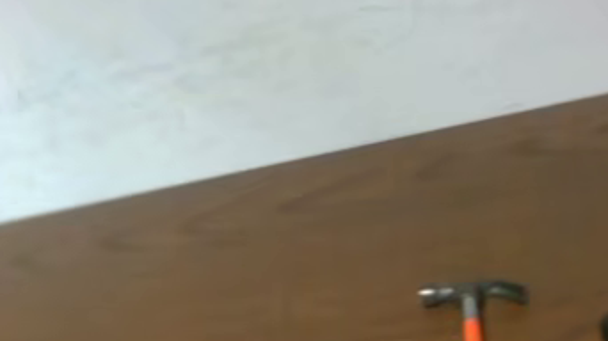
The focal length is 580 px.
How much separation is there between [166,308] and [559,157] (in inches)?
13.94

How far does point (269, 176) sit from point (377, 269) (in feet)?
0.736

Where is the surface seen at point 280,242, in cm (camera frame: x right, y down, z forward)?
(-2.1, 6.3, 50.3)

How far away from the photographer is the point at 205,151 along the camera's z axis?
2.120 feet

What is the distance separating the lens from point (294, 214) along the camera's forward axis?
0.540 meters

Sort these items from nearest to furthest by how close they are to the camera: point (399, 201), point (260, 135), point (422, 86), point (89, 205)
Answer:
point (399, 201) < point (422, 86) < point (260, 135) < point (89, 205)

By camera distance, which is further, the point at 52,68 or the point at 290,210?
the point at 52,68

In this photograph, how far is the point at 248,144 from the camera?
637 mm

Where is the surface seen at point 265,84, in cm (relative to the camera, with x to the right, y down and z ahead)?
(-4.0, -8.8, 60.2)

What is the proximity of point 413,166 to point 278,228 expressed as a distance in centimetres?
14.3

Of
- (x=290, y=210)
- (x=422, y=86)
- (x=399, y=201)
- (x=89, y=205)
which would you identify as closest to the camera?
(x=399, y=201)

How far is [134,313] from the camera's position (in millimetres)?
467

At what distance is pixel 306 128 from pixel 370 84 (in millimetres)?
83

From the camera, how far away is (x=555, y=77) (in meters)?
0.568

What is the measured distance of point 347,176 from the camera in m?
0.574

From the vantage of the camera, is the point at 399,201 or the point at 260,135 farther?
the point at 260,135

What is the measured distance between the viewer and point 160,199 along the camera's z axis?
64.7 cm

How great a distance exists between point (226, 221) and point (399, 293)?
218 mm

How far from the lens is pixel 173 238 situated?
562 millimetres

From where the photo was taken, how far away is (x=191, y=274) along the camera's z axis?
1.626 ft

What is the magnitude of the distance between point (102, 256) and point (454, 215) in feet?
1.127

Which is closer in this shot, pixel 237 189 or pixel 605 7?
pixel 605 7

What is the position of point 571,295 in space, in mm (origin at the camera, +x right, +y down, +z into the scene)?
(166, 78, 354)
